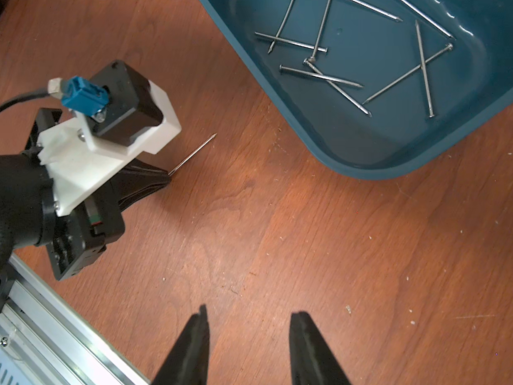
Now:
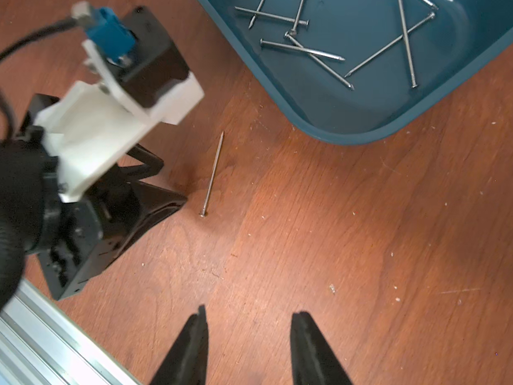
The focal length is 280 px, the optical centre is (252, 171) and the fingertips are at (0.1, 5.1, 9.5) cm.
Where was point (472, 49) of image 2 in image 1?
[490, 82]
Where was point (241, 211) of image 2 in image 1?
[260, 231]
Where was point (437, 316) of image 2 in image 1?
[451, 340]
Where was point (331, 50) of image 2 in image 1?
[350, 78]
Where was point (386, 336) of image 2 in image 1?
[401, 357]
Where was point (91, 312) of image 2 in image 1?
[114, 323]
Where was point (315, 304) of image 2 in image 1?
[331, 323]
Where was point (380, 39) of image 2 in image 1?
[398, 68]
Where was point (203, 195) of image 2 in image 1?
[222, 214]
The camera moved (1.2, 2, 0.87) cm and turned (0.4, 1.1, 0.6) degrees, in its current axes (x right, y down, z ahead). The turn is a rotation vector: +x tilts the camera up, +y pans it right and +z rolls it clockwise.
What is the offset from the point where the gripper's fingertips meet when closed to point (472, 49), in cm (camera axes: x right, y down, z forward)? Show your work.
In image 1: (490, 82)
Lens distortion: small
Corrected for the turn = (490, 82) rotated by (-0.4, -1.1, -0.6) degrees = (479, 83)
Shift in y = 83 - 49 = 34 px
Pixels from centre = 83 - 171 = -88 px
Depth = (focal length * move down - pixels from centre * move ahead) / shift = (280 * 2 - (-88) * 0.87) / 34 = (560 - (-76.56)) / 34 = 636.56 / 34 = 18.7 cm
Right of the camera ~ 14.8 cm
Down from the camera ~ -7.6 cm
From the fingertips = (right, down, depth) - fingertips = (14.8, -7.6, 18.7) - (0.1, 5.1, 9.5) = (14.7, -12.7, 9.2) cm
If I closed now, would that point be between the fingertips? no
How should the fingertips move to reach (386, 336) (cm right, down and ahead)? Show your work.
In image 1: (401, 357)
Lens distortion: small
Corrected for the turn = (401, 357) rotated by (-0.4, -1.1, -0.6) degrees = (397, 356)
Shift in y = 356 - 336 = 20 px
Pixels from centre = 356 - 171 = 185 px
Depth = (focal length * move down - pixels from centre * move ahead) / shift = (280 * 2 - 185 * 0.87) / 20 = (560 - 160.95) / 20 = 399.05 / 20 = 20.0 cm
Right of the camera ~ 9.6 cm
Down from the camera ~ 11.0 cm
From the fingertips = (right, down, depth) - fingertips = (9.6, 11.0, 20.0) - (0.1, 5.1, 9.5) = (9.5, 5.9, 10.5) cm
If I closed now, would that point be between the fingertips? no
